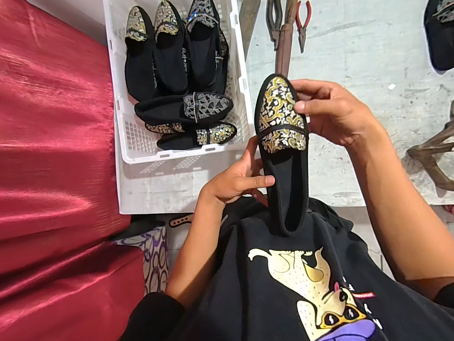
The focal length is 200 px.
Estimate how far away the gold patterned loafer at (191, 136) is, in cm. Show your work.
Edges: (157, 146), (237, 129)
Actual size across the view ≈ 25.7 cm
Size in the image = √((237 - 157)² + (146 - 129)²) = 82 px
Distance from the camera = focal length × actual size / size in the image = 200 × 25.7 / 82 = 62.7 cm
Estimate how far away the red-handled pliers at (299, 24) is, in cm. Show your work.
Edges: (308, 0), (301, 53)
Actual size across the view ≈ 16.8 cm
Size in the image = √((308 - 301)² + (53 - 0)²) = 53 px
Distance from the camera = focal length × actual size / size in the image = 200 × 16.8 / 53 = 63.4 cm
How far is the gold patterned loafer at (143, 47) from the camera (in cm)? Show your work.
Edges: (135, 5), (143, 100)
Actual size across the view ≈ 25.7 cm
Size in the image = √((143 - 135)² + (100 - 5)²) = 95 px
Distance from the camera = focal length × actual size / size in the image = 200 × 25.7 / 95 = 54.1 cm
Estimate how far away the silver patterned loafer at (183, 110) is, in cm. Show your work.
Edges: (134, 107), (233, 107)
Actual size across the view ≈ 27.2 cm
Size in the image = 233 - 134 = 99 px
Distance from the camera = focal length × actual size / size in the image = 200 × 27.2 / 99 = 54.9 cm
